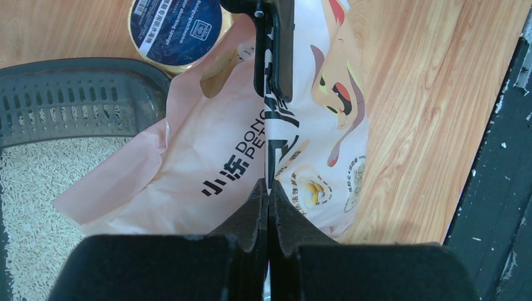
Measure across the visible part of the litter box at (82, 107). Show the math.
Real span: about 7.4 cm
Opposite edges: (74, 59), (88, 136)
Apparent span = sqrt((88 - 74)^2 + (136 - 59)^2) = 78 px
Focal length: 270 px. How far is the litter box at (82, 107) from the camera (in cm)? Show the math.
Distance = focal length * real span / apparent span = 270 * 7.4 / 78 = 25.6 cm
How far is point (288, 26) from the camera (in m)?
0.127
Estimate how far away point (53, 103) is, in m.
0.241
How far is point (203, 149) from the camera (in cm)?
16.3
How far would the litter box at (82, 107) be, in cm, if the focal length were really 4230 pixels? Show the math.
Distance = focal length * real span / apparent span = 4230 * 7.4 / 78 = 401.3 cm
